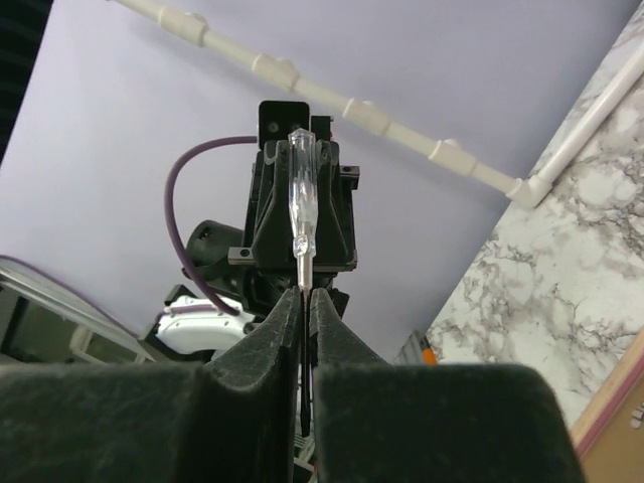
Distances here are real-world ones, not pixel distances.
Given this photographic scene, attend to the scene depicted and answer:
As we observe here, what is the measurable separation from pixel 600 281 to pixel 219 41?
57.9cm

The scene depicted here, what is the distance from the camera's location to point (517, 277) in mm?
570

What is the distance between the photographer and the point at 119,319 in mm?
853

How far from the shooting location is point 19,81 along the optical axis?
6.642 ft

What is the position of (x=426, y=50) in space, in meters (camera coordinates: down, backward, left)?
(-0.345, -0.698, -0.180)

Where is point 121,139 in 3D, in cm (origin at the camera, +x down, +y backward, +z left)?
(-20.4, -76.0, 39.6)

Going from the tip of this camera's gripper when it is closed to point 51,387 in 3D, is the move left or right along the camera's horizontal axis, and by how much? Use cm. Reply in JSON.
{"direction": "left", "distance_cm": 1.8}

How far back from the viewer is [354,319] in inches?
32.77

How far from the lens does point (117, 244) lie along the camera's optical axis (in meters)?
0.812

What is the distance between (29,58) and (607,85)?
8.188 feet

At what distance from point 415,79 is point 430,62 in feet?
0.126

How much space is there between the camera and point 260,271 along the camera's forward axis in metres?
0.238

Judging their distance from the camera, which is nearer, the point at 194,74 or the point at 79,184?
the point at 194,74

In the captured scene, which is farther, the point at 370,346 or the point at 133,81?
the point at 370,346

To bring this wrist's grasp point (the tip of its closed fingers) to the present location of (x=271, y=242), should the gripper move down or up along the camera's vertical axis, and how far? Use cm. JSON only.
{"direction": "up", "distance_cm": 2.1}

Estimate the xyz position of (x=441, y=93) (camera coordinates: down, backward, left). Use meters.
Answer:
(-0.275, -0.713, -0.211)

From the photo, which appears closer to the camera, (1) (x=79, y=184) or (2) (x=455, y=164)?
(2) (x=455, y=164)

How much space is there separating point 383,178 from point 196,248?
495 mm

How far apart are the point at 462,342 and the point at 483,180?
10.11 inches

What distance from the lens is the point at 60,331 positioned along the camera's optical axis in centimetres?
248.7

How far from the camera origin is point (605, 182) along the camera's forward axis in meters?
0.488

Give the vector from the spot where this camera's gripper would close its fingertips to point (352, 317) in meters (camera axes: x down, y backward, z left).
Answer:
(0.134, -0.683, -0.064)

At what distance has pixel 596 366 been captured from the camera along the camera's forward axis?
372 mm

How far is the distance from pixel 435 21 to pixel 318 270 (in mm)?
637

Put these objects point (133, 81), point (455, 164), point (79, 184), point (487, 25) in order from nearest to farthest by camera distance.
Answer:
point (455, 164), point (487, 25), point (133, 81), point (79, 184)

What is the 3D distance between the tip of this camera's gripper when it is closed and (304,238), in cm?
2.3

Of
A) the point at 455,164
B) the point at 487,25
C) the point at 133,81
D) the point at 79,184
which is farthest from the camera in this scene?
the point at 79,184
